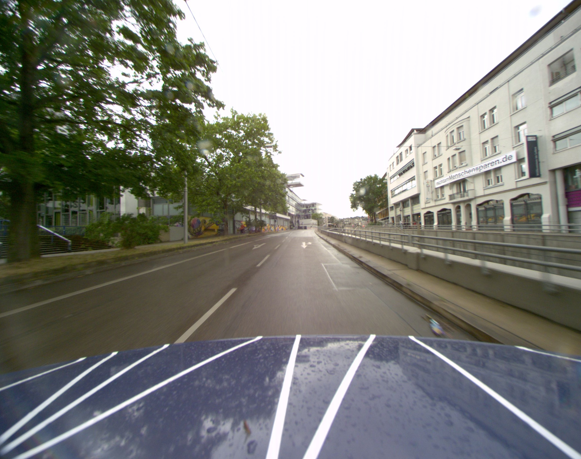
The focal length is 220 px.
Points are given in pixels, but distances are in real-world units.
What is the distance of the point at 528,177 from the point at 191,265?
2893 cm

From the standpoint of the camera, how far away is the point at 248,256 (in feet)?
40.4

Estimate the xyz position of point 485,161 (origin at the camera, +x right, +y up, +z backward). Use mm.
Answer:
(23521, 8209, -25345)

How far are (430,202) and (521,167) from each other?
1545 centimetres

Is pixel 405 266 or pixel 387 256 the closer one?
pixel 405 266

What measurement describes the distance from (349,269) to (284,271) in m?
2.40

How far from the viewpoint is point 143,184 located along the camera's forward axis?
1308cm

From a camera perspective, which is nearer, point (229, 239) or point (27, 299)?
point (27, 299)

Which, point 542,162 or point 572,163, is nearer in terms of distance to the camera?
point 572,163

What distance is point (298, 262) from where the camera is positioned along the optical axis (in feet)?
31.8

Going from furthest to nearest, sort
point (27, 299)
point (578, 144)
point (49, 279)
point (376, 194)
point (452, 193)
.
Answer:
point (376, 194)
point (452, 193)
point (578, 144)
point (49, 279)
point (27, 299)

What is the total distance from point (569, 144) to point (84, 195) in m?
35.6

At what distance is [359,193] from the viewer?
2758 inches

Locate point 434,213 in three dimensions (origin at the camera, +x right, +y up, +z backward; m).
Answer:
(24.13, 2.60, -35.60)

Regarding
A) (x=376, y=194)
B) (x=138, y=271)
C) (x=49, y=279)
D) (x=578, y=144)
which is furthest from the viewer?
(x=376, y=194)

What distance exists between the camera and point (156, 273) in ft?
28.1

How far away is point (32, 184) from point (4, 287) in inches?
136

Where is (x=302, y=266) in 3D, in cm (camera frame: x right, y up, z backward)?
(51, -147, -878)

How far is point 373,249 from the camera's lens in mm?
9744

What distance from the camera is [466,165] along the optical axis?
27.6m

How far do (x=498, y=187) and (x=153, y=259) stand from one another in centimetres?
3357

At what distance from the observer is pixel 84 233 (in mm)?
21578

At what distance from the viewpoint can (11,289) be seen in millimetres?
6294
